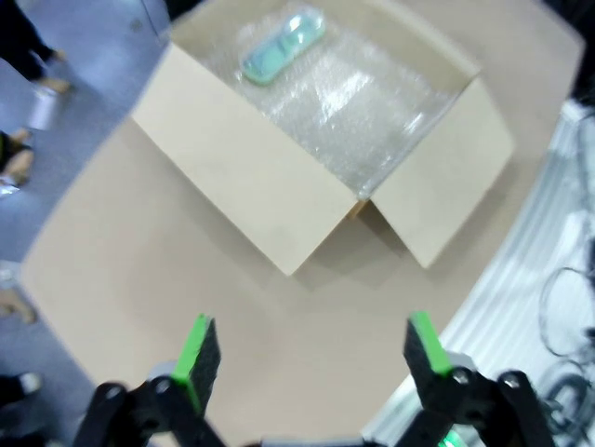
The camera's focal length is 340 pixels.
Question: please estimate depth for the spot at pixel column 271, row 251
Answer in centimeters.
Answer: Around 40.7 cm.

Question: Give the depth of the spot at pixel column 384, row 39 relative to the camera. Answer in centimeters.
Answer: Roughly 46.8 cm from the viewpoint.

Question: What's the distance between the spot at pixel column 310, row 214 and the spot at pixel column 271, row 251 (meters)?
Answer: Roughly 0.069 m.

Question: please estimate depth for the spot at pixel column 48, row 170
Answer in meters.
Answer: That's 1.466 m.

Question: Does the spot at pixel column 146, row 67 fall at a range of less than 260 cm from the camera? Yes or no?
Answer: yes

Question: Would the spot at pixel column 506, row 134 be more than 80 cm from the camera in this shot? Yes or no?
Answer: no

